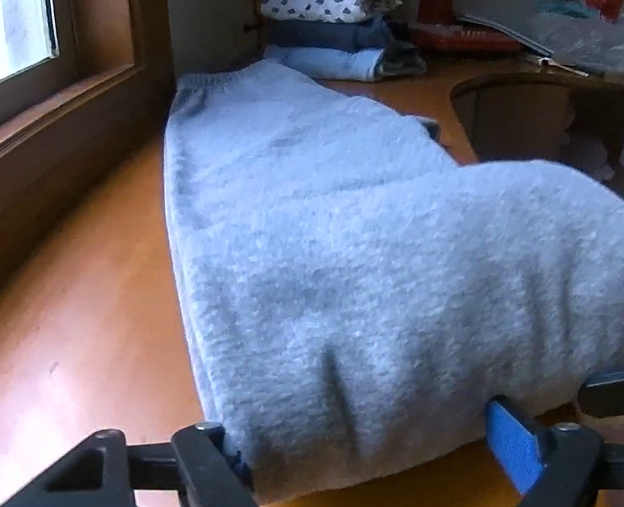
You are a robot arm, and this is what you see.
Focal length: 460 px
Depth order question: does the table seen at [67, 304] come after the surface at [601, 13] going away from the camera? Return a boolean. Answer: False
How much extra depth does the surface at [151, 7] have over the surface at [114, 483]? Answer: 49.5 centimetres
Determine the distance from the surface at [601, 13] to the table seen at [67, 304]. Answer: 130.4 centimetres
